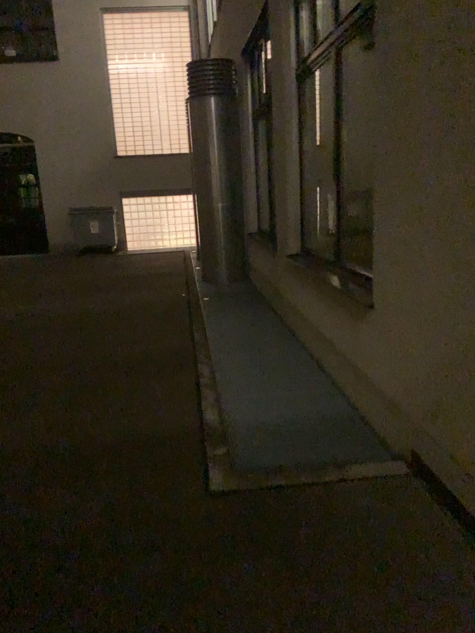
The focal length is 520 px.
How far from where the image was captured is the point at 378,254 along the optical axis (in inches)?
120

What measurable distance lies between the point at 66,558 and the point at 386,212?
2370 millimetres

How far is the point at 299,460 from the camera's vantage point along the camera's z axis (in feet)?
9.89

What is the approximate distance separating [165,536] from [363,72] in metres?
4.01

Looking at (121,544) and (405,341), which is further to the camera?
(405,341)

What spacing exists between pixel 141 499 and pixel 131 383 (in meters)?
1.77

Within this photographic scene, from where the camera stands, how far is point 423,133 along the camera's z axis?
239cm

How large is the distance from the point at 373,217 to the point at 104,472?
218 centimetres

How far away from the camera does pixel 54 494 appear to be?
2.87 m

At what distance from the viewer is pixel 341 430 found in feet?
11.0

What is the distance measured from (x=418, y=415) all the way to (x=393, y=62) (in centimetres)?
181

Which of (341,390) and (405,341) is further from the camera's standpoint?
(341,390)

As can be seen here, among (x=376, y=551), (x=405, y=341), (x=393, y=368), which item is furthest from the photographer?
(x=393, y=368)

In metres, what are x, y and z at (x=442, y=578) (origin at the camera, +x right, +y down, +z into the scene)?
(0.81, 1.05, 2.05)

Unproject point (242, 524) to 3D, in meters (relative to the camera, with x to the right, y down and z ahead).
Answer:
(0.03, 1.02, 2.49)

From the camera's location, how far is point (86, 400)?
4.16m

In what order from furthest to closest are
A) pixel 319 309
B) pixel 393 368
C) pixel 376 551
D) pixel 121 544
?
pixel 319 309
pixel 393 368
pixel 121 544
pixel 376 551

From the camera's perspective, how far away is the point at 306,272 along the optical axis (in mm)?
4859

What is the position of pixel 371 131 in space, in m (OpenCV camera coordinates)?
(1.12, -1.49, 4.37)

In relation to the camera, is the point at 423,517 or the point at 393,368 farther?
the point at 393,368

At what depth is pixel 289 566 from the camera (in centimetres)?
220

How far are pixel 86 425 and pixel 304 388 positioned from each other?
1.64 metres

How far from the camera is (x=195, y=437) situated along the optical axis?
133 inches
